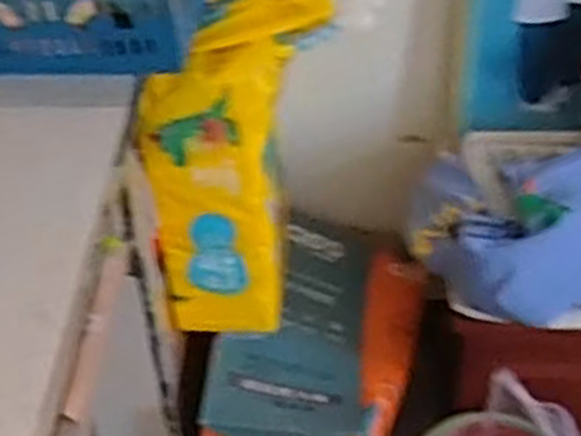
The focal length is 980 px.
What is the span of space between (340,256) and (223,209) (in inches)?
15.81

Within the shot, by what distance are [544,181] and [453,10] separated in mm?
271

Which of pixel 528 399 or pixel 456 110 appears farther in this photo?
pixel 456 110

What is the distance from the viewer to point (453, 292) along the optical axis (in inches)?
47.96

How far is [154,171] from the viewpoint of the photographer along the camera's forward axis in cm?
113.8

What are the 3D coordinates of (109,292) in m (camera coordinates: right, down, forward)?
(-0.188, 0.077, 1.028)

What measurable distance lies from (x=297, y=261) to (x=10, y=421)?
33.26 inches

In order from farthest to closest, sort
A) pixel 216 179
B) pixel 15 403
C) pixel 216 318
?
1. pixel 216 318
2. pixel 216 179
3. pixel 15 403

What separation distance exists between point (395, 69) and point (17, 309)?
76.7 cm

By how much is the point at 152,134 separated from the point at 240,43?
146 millimetres

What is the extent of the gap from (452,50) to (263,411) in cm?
56.4

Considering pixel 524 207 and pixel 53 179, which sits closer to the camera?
pixel 53 179

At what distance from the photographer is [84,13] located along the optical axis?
97.9 cm

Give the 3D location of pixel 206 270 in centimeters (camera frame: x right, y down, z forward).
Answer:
(-10.6, 6.7, 124.5)

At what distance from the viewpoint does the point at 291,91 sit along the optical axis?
1431mm

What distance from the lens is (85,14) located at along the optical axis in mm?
979

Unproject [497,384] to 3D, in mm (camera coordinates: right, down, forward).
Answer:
(274, 220, 1280)

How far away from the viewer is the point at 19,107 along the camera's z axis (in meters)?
0.984

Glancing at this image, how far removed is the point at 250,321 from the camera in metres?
1.294

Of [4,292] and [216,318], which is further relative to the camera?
[216,318]

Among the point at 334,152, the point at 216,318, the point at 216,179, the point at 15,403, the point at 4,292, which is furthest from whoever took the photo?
the point at 334,152

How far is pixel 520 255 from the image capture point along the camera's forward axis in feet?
3.862

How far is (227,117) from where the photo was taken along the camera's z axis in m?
1.109
